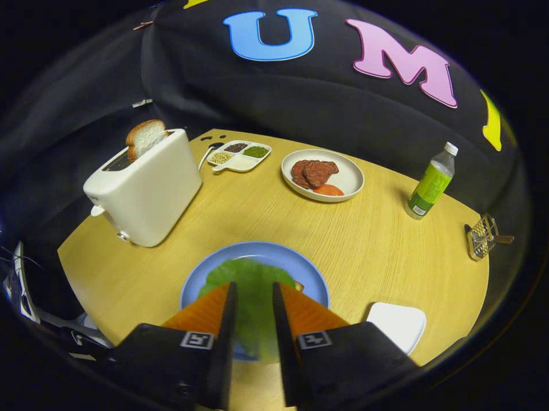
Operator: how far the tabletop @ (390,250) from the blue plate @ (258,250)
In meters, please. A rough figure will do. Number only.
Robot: 0.25
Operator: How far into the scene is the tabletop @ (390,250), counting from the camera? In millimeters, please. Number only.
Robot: 302
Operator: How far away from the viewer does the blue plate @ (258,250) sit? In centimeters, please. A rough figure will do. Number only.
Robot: 28
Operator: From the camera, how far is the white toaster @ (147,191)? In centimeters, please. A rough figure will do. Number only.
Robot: 25
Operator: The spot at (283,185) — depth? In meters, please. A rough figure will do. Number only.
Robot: 0.43
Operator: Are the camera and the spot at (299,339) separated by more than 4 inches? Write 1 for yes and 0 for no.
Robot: 0
